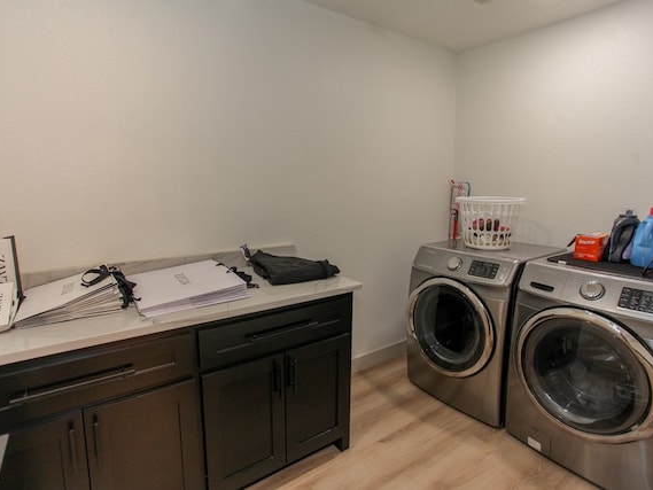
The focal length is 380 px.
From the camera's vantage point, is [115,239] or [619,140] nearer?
[115,239]

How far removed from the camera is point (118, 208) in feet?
5.46

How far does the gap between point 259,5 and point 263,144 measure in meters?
0.67

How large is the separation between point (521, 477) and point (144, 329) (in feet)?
5.65

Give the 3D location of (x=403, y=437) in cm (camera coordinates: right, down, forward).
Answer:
(40, 99, 195)

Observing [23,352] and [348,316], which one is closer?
[23,352]

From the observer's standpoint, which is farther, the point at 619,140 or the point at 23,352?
the point at 619,140

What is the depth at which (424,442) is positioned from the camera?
1.92 m

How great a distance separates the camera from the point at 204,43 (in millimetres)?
1771

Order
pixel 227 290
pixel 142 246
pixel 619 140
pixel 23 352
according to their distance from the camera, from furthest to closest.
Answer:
pixel 619 140 → pixel 142 246 → pixel 227 290 → pixel 23 352

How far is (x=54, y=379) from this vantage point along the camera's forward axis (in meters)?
1.13

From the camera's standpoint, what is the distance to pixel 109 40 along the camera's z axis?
5.12 ft

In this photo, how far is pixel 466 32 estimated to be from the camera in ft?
7.90

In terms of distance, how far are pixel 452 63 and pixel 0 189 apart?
110 inches

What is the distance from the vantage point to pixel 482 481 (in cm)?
168

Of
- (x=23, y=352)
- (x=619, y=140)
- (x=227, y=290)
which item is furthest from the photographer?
(x=619, y=140)

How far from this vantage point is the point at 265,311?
1.48 m

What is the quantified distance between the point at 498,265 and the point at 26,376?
1.94m

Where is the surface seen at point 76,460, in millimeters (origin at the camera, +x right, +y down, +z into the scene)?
(-783, 675, 1187)

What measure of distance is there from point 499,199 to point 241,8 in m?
1.68

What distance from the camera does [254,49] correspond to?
6.26 ft

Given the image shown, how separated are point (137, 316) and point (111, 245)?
0.52 m

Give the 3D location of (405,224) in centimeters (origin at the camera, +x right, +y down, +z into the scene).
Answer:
(57, -15, 270)
